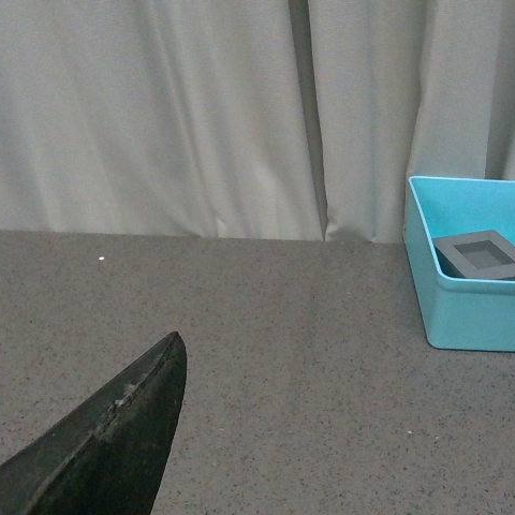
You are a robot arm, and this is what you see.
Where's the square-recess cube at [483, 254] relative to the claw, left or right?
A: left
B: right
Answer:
B
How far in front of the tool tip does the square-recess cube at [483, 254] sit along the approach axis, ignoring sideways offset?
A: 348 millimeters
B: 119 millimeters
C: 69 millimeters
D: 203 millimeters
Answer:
A
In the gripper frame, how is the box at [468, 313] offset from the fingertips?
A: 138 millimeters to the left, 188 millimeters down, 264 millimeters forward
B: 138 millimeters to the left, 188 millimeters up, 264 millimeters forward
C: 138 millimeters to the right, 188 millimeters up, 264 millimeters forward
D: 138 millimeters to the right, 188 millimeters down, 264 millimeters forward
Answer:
D
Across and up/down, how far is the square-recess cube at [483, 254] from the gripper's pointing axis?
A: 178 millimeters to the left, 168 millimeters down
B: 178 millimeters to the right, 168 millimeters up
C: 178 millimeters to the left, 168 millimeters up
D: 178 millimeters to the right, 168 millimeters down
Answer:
D
